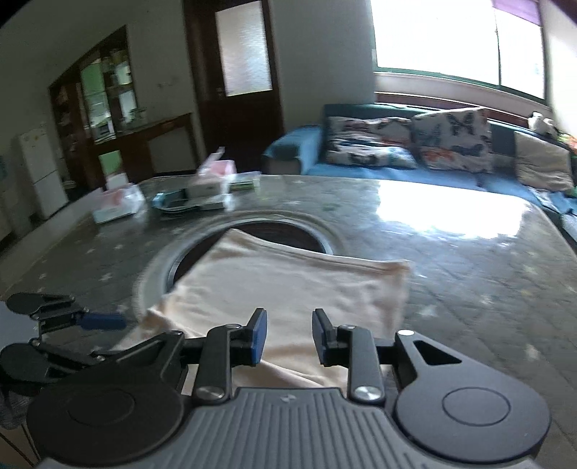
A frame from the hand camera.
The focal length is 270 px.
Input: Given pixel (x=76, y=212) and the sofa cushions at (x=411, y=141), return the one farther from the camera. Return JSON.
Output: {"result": "pixel (x=76, y=212)"}
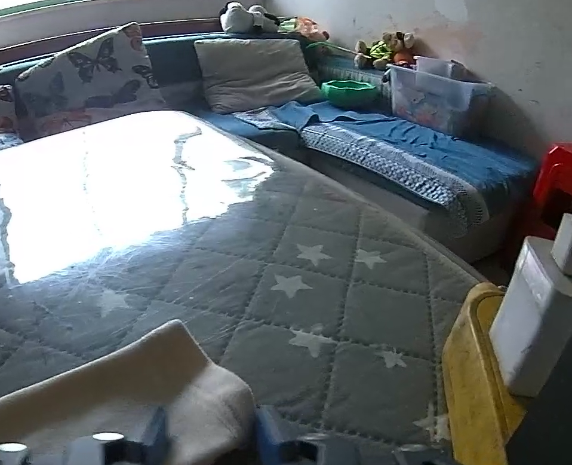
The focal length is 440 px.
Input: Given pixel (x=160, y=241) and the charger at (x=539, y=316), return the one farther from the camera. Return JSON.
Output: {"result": "pixel (x=160, y=241)"}
